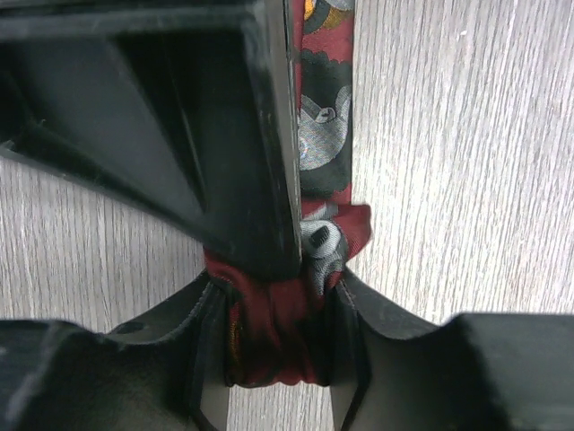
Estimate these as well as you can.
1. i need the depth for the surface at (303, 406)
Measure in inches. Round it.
Roughly 7 inches
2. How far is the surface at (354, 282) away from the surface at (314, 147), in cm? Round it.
Roughly 6 centimetres
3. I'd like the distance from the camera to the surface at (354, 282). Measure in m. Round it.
Roughly 0.11 metres
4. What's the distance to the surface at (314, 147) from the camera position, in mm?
Roughly 142 millimetres
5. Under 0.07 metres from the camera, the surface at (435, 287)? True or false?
False
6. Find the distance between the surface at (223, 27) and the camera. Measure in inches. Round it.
Roughly 2 inches
